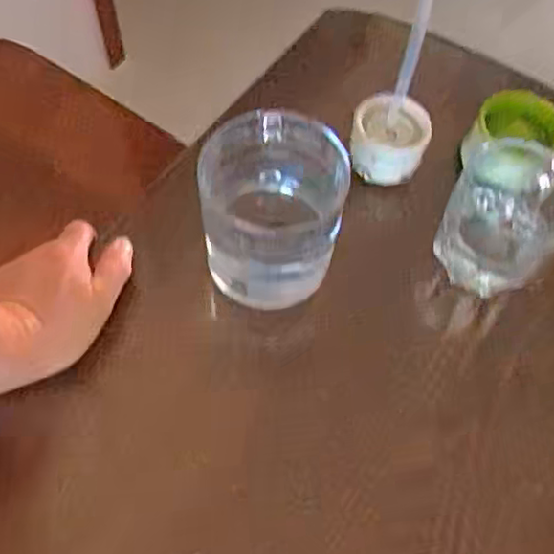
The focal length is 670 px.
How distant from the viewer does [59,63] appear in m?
0.949

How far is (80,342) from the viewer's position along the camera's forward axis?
414 millimetres

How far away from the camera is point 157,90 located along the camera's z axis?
3.271 feet

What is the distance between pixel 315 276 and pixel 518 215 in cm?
15.8

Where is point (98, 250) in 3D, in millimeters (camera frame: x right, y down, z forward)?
(-123, -19, 461)

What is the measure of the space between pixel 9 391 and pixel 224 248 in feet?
0.510

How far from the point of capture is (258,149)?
1.424 feet

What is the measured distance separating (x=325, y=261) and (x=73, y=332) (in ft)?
0.537

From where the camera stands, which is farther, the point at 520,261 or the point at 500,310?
the point at 500,310

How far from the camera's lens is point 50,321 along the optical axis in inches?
15.69

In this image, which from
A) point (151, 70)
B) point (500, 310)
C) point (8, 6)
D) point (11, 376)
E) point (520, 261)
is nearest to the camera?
point (11, 376)

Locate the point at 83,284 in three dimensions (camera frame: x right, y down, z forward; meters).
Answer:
(-0.120, 0.005, 0.418)

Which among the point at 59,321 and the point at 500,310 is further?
the point at 500,310

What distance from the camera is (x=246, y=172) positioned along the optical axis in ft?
1.469

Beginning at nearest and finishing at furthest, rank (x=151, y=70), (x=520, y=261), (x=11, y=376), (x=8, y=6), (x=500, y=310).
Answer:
(x=11, y=376) < (x=520, y=261) < (x=500, y=310) < (x=8, y=6) < (x=151, y=70)

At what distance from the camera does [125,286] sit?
439 mm

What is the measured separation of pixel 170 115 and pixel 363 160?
617mm

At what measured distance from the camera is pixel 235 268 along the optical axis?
1.431 ft

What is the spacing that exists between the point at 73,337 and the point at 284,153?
0.578ft

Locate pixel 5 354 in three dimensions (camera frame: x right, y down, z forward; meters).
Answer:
(-0.151, 0.043, 0.378)

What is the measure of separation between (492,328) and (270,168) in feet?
0.683

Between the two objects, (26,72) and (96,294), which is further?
(26,72)

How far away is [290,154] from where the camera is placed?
1.428 ft
